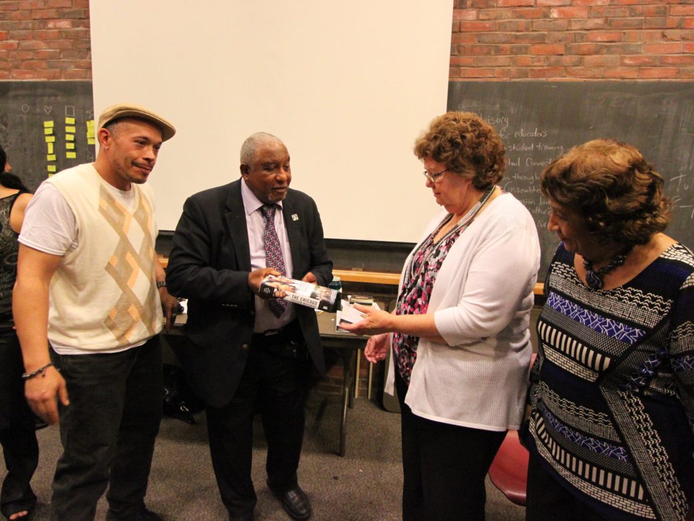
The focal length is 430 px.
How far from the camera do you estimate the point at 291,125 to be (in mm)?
2894

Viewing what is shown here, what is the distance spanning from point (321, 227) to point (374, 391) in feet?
5.71

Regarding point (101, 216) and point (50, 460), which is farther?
point (50, 460)

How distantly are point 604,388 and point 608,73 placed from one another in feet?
8.03

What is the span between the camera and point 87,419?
1439 millimetres

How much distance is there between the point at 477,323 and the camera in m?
1.13

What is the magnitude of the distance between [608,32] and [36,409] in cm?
341

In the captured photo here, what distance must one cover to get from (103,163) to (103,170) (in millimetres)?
23

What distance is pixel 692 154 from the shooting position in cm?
268

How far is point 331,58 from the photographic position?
2.77m

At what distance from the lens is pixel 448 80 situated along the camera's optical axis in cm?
277

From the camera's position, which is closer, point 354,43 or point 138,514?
point 138,514

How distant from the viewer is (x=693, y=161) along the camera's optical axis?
2685 millimetres

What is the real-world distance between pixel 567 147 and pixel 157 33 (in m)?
2.80

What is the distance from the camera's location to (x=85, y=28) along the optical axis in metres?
3.05

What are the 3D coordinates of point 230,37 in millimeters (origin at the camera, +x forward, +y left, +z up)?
(2820, 768, 1466)

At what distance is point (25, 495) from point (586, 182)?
8.31 ft

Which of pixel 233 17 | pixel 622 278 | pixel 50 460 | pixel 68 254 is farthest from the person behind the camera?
pixel 233 17

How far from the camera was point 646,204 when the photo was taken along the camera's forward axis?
3.01 feet

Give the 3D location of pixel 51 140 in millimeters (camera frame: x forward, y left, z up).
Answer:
(3181, 2221, 899)

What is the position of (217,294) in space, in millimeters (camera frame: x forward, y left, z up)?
(1540, 465, -124)

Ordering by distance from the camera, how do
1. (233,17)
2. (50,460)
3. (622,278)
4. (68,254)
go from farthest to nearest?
(233,17), (50,460), (68,254), (622,278)
